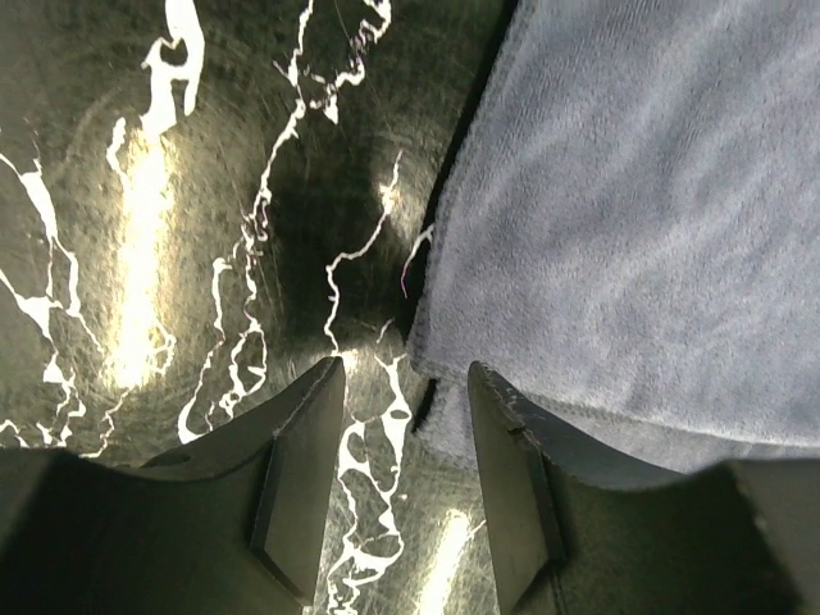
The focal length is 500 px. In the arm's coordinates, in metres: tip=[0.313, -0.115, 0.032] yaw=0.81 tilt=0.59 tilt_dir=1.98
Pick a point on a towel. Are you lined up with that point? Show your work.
Towel: at (624, 262)
Spot straight below the gripper: (388, 346)
Offset right in the picture ≈ 0.088 m
Offset up in the picture ≈ 0.026 m
Picture right, in the arm's axes = (cos(yaw), sin(yaw)) = (cos(0.81), sin(0.81)) = (0.689, 0.724)
Picture up, in the arm's axes = (-sin(yaw), cos(yaw)) = (-0.724, 0.689)
Move = offset right * picture right + offset up * picture up = 0.088 * (0.689, 0.724) + 0.026 * (-0.724, 0.689) = (0.042, 0.082) m
New position = tip + move = (0.313, -0.115) + (0.042, 0.082) = (0.355, -0.033) m
Distance to move = sqrt(0.042^2 + 0.082^2) = 0.092 m
Lined up (within 0.02 m)? 0.092 >= 0.02, so no
